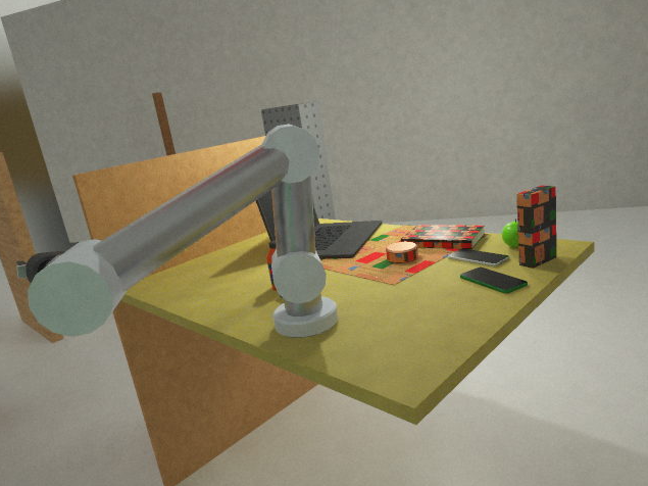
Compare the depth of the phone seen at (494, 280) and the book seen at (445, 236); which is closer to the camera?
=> phone
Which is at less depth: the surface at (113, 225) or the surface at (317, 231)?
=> surface at (113, 225)
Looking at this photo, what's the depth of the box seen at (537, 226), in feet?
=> 3.6
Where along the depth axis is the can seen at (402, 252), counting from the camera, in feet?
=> 4.2
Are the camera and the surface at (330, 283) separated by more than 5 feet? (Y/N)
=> N
